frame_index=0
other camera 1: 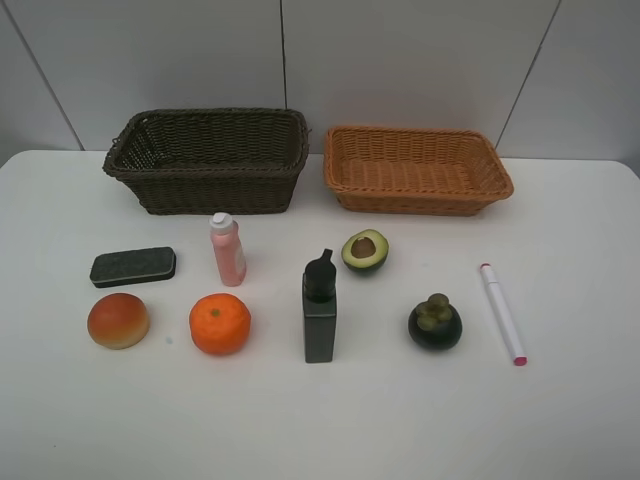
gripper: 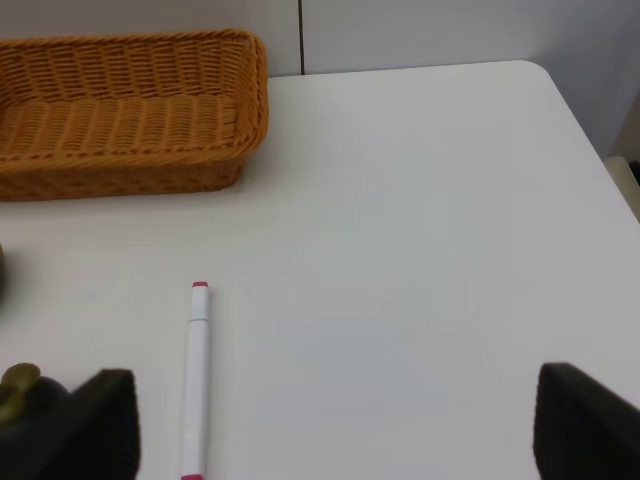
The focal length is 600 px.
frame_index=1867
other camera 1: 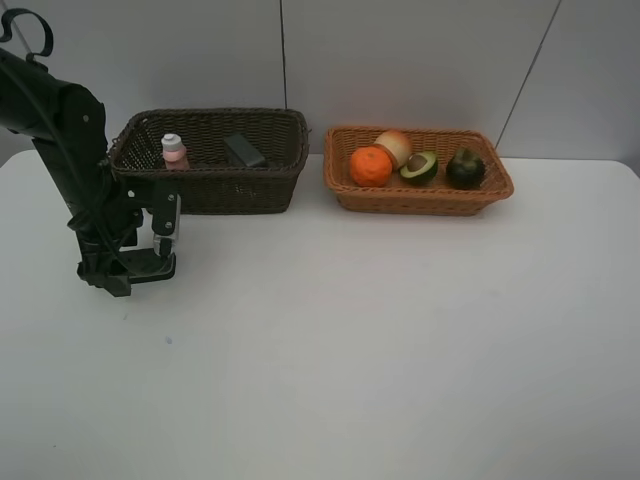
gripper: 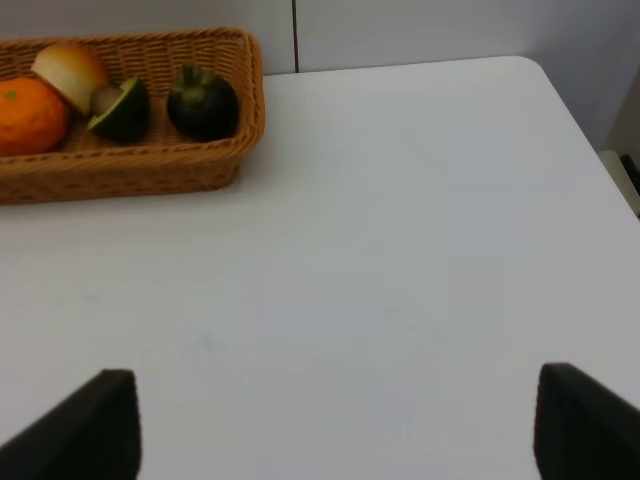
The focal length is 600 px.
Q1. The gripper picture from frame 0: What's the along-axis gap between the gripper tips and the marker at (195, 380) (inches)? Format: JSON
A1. {"result_in": 9.5}

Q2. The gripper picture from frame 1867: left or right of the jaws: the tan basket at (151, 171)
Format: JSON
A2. {"result": "left"}

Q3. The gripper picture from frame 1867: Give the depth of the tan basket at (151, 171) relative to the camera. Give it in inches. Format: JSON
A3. {"result_in": 19.9}

